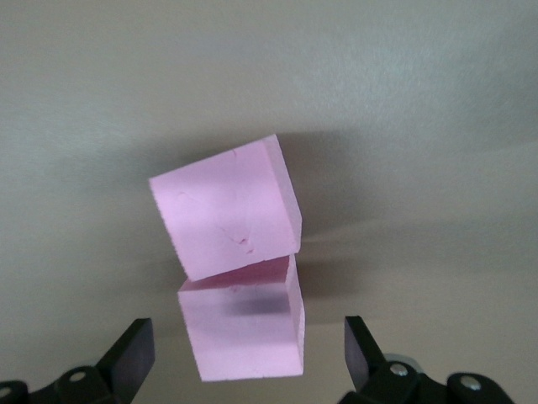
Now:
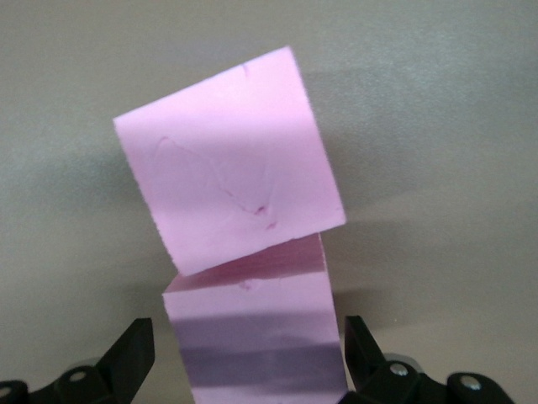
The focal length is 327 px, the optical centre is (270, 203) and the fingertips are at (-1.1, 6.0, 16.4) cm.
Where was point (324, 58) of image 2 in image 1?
[298, 124]
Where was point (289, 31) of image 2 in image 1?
[273, 104]
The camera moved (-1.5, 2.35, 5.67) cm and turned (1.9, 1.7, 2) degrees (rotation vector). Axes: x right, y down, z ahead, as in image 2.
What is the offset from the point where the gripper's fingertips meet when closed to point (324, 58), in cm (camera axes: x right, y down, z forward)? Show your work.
In image 1: (298, 124)
Lens distortion: small
Corrected for the turn = (298, 124) rotated by (-1.9, -1.7, -2) degrees = (286, 135)
Disparity in y = 135 − 58 = 77 px
Pixels from centre = 135 − 203 = -68 px
Depth = (focal length × move down − pixels from centre × move ahead) ÷ disparity = (327 × 2.35 − (-68) × 5.67) ÷ 77 = (768.45 − (-385.56)) ÷ 77 = 1154.01 ÷ 77 = 15.0 cm
Right of the camera = (x − centre x) × depth ÷ focal length = (324 − 270) × 15.0 ÷ 327 = 2.5 cm
Down from the camera = (y − centre y) × depth ÷ focal length = (58 − 203) × 15.0 ÷ 327 = -6.7 cm
From the fingertips = (right, down, depth) − fingertips = (2.5, -6.7, 15.0) − (-1.1, 6.0, 16.4) = (3.6, -12.7, -1.4) cm
Between the fingers? no
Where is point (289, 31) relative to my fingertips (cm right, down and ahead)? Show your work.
In image 1: (273, 104)
Lens distortion: small
Corrected for the turn = (273, 104) rotated by (-1.9, -1.7, -2) degrees = (260, 116)
Disparity in y = 116 − 31 = 85 px
Pixels from centre = 116 − 203 = -87 px
Depth = (focal length × move down − pixels from centre × move ahead) ÷ disparity = (327 × 2.35 − (-87) × 5.67) ÷ 85 = (768.45 − (-493.29)) ÷ 85 = 1261.74 ÷ 85 = 14.8 cm
Right of the camera = (x − centre x) × depth ÷ focal length = (289 − 270) × 14.8 ÷ 327 = 0.9 cm
Down from the camera = (y − centre y) × depth ÷ focal length = (31 − 203) × 14.8 ÷ 327 = -7.8 cm
From the fingertips = (right, down, depth) − fingertips = (0.9, -7.8, 14.8) − (-1.1, 6.0, 16.4) = (2.0, -13.8, -1.6) cm
Between the fingers? no
